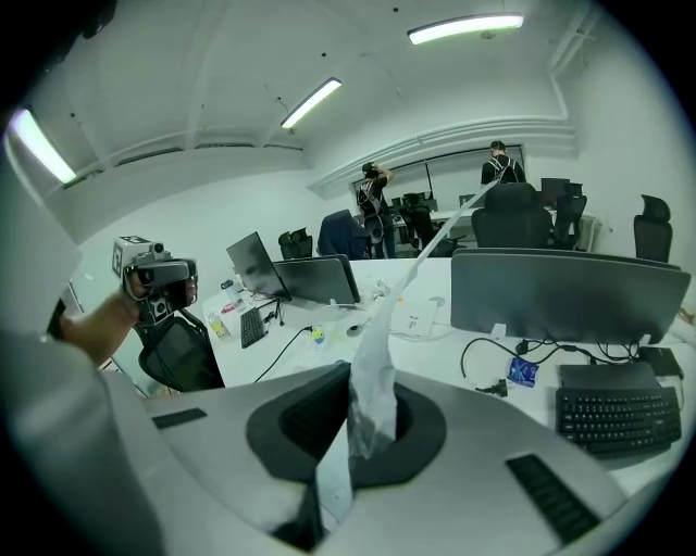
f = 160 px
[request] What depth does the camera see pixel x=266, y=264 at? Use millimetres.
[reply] 718 millimetres.
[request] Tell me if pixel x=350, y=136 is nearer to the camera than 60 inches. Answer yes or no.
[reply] No.
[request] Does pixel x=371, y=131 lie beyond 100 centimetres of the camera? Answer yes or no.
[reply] Yes.
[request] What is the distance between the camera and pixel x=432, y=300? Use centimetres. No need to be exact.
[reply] 63 centimetres.
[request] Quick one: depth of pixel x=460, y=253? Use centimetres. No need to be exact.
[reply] 36 centimetres.
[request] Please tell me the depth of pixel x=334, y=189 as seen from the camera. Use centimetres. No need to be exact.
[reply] 381 centimetres.
